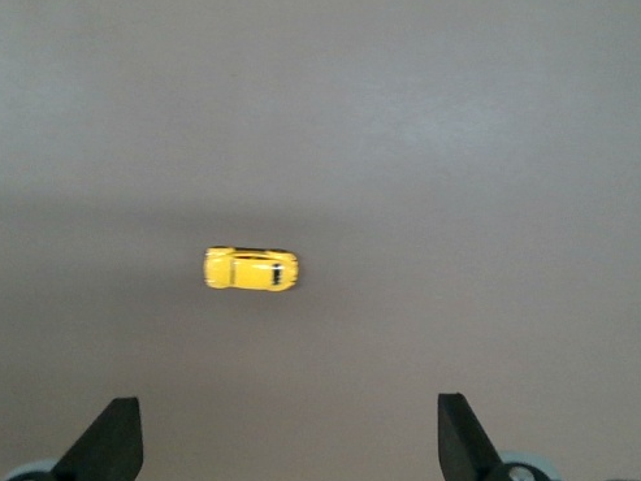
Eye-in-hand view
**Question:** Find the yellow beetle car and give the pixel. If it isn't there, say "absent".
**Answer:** (252, 271)

